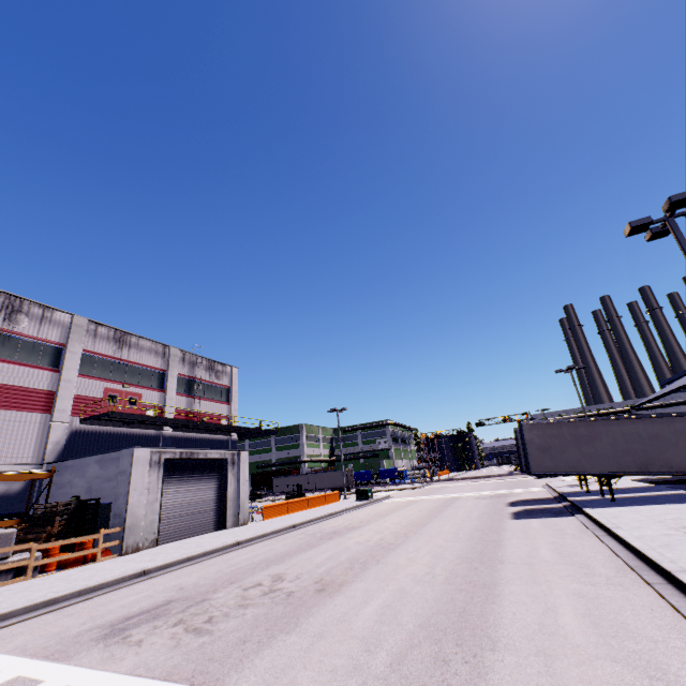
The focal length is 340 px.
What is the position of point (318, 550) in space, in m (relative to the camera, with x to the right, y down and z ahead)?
(-0.99, 8.48, 14.02)

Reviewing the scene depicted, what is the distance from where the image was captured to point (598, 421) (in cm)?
1762

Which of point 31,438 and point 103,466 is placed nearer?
point 103,466

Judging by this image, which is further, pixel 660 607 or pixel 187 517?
pixel 187 517

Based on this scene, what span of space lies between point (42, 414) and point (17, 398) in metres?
1.61

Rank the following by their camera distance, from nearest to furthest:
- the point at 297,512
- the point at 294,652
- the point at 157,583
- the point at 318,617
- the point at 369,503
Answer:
the point at 294,652 → the point at 318,617 → the point at 157,583 → the point at 297,512 → the point at 369,503

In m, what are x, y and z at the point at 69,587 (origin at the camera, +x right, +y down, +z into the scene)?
(-8.76, 7.84, 10.98)

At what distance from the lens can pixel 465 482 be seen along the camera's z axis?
50.6 metres

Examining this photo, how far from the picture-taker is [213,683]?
17.1 feet

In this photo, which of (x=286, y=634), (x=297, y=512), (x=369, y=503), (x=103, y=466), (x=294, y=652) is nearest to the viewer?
(x=294, y=652)

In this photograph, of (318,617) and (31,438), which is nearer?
(318,617)

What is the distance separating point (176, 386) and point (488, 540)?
2725 cm

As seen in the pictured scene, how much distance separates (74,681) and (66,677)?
0.91ft

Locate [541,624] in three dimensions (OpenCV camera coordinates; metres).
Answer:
(3.44, 4.87, 5.94)

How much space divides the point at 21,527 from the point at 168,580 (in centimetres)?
1197

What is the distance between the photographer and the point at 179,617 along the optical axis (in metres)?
8.09

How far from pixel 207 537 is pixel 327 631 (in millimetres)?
15700

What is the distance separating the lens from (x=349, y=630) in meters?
6.47

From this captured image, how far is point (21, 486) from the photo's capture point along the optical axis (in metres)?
19.6

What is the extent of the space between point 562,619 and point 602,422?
14890mm

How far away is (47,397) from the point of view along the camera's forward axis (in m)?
21.8

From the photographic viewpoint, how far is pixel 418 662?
5.16 m

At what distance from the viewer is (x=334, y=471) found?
57969 millimetres
